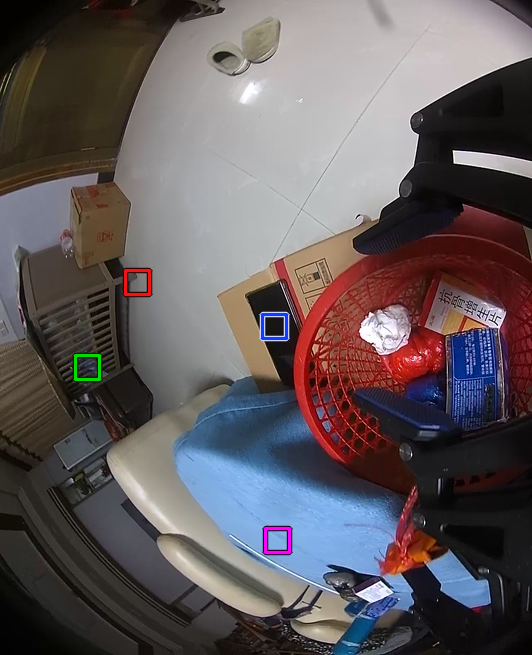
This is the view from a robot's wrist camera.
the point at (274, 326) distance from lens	0.370 m.
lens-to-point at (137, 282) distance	1.532 m.
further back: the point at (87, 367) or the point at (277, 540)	The point at (87, 367).
